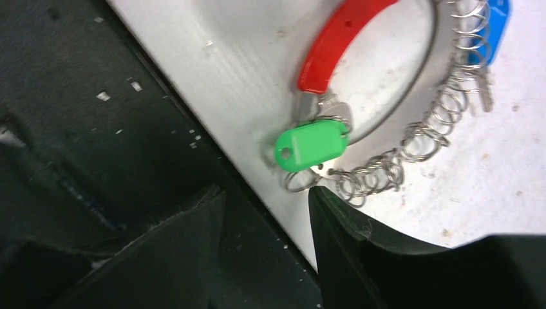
**Question:** Which side of the green key at (311, 144) is the inner side, facing the blue key at (497, 19), in the image, left or right?
**Answer:** right

**Question:** After a quarter turn clockwise of the image, which of the green key at (311, 144) or the blue key at (497, 19) lies closer to the right edge?
**Answer:** the blue key

**Question:** If the arm is centered on the green key at (311, 144) and needs to be centered on the blue key at (497, 19), does it move right or left in the camera view?
**Answer:** right

